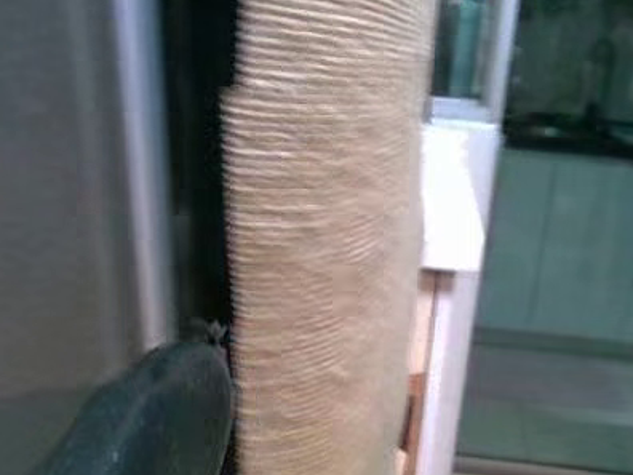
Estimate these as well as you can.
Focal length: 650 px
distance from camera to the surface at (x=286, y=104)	109 mm
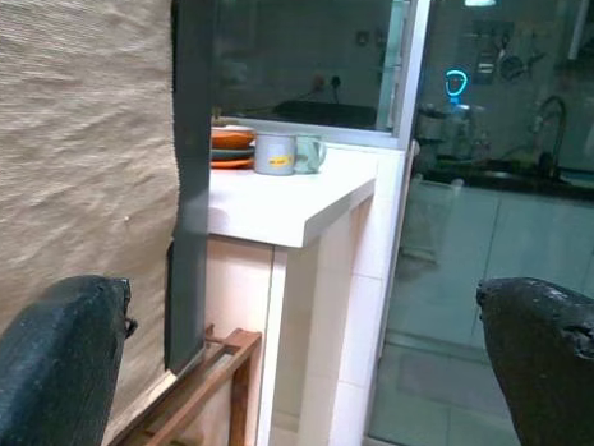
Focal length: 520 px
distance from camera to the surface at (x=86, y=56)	300 mm
